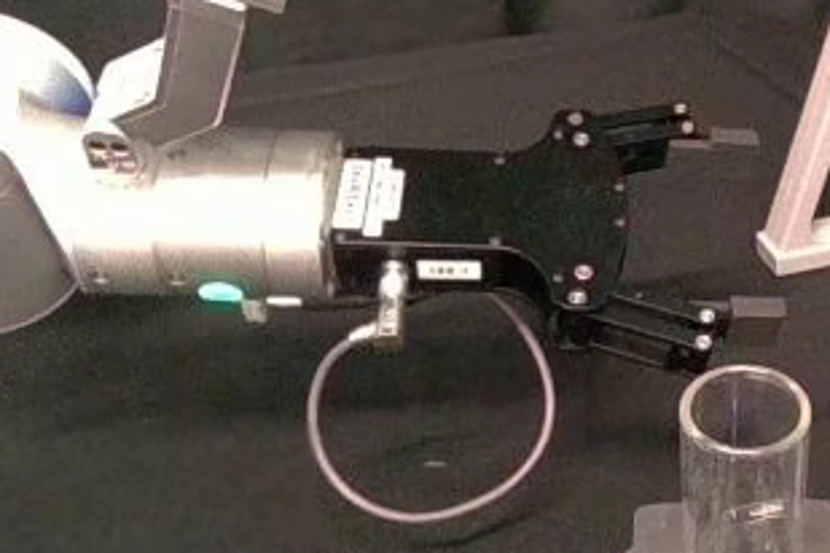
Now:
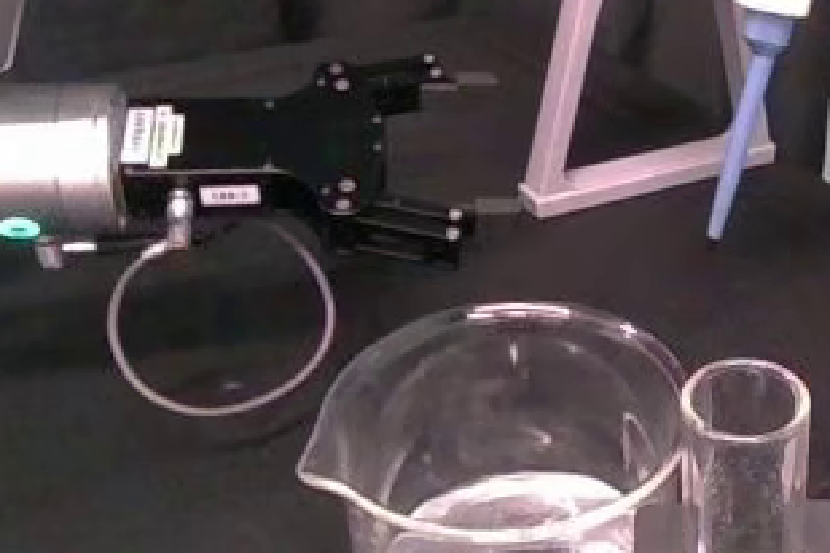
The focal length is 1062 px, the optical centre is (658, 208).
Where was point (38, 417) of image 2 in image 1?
[232, 478]
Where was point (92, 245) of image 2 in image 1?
[298, 301]
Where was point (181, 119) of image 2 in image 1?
[401, 175]
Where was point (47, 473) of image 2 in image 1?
out of view
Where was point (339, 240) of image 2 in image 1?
[569, 332]
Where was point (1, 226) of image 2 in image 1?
[202, 290]
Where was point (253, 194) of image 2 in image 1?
[475, 271]
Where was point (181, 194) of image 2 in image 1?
[396, 268]
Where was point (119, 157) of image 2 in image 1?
[331, 220]
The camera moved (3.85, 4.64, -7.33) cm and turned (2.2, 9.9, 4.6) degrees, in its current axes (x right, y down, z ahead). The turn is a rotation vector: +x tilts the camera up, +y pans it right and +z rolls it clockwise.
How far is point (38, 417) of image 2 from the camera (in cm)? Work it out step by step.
Same point in image 1: (232, 478)
Lens distortion: small
With the camera's turn undone = (232, 478) rotated by (-2.2, -9.9, -4.6) degrees = (22, 593)
Disparity in y = 593 - 417 = 176 px
Pixels from centre = 593 - 208 = 385 px
Depth = (focal length * move down - pixels from centre * move ahead) / disparity = (1062 * 4.64 - 385 * (-7.33)) / 176 = (4927.68 - (-2822.05)) / 176 = 7749.73 / 176 = 44.0 cm
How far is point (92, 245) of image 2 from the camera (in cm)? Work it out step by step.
Same point in image 1: (298, 301)
Lens distortion: small
With the camera's turn undone = (298, 301) rotated by (-2.2, -9.9, -4.6) degrees = (88, 390)
Disparity in y = 390 - 245 = 145 px
Pixels from centre = 390 - 208 = 182 px
Depth = (focal length * move down - pixels from centre * move ahead) / disparity = (1062 * 4.64 - 182 * (-7.33)) / 145 = (4927.68 - (-1334.06)) / 145 = 6261.74 / 145 = 43.2 cm
